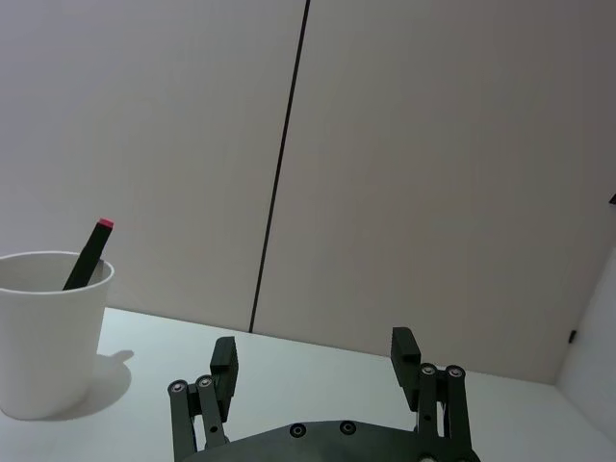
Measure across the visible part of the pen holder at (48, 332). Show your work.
Actual size ≈ 13.5 cm
Edge pixels: (57, 251), (57, 413)
Size in the image = 413 − 251 = 162 px
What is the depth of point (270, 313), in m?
0.501
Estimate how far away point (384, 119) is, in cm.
41.3
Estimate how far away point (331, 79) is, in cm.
40.2
